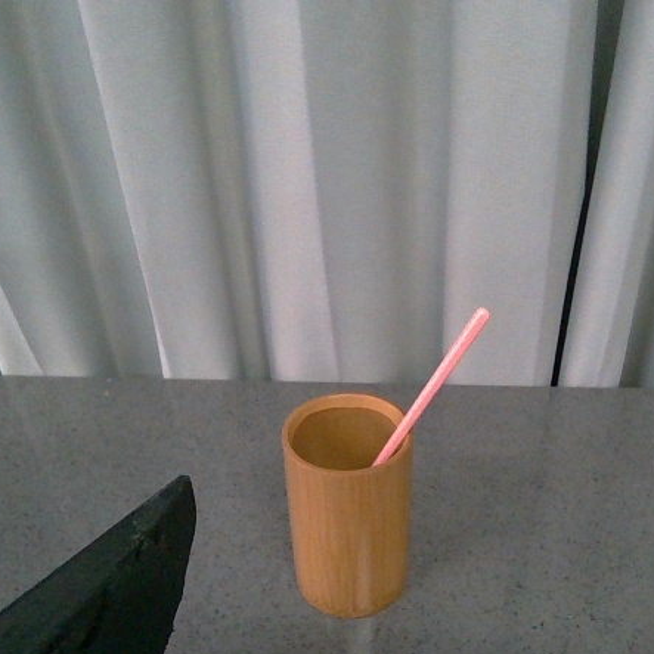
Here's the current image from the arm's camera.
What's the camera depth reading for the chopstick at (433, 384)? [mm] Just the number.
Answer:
335
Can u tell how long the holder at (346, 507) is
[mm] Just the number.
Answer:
147
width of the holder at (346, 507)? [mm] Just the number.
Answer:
73
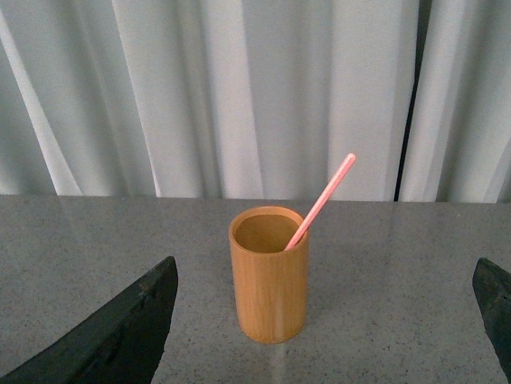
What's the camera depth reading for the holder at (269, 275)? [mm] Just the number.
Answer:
336
